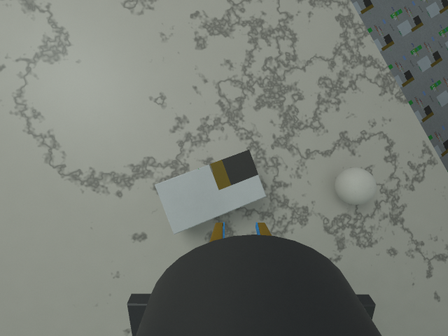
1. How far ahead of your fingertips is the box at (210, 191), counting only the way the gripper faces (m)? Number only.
0.062
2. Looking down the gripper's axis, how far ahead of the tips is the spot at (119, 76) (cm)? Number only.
13.4
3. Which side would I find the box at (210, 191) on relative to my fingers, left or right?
left
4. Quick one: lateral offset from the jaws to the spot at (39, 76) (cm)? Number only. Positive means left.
+20.1
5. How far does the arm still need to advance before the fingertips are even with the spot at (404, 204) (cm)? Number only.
14.4
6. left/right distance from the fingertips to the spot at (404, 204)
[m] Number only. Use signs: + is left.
-0.223
